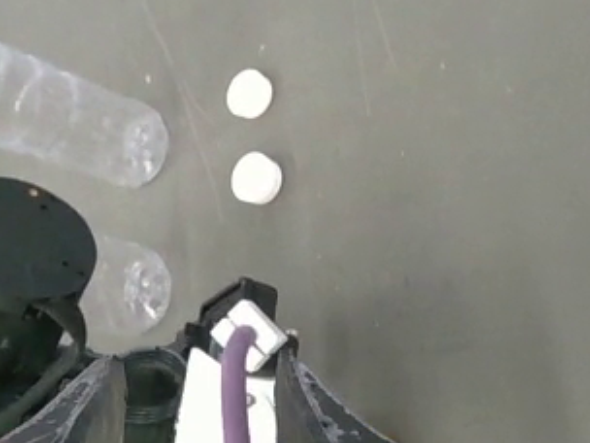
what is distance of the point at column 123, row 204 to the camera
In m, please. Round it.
0.58 m
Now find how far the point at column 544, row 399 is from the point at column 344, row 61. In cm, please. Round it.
23 cm
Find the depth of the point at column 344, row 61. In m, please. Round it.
0.48 m
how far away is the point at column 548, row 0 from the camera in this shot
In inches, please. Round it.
16 in
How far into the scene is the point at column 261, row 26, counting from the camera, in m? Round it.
0.53 m
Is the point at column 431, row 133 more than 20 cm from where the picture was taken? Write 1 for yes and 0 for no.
1
